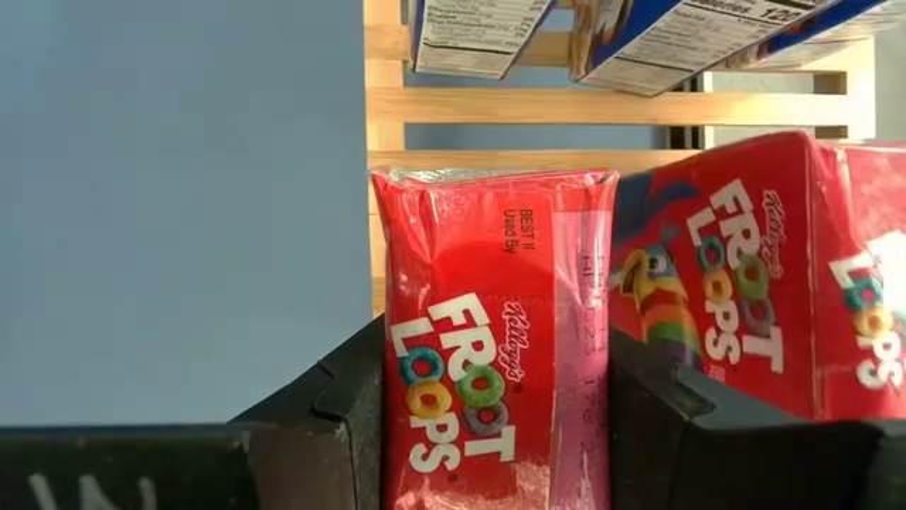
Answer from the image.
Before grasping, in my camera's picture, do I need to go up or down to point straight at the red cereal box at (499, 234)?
up
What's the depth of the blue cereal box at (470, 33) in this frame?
~153 millimetres
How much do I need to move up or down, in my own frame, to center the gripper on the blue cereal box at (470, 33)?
70 millimetres up
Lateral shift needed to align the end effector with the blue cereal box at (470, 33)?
4 millimetres to the left
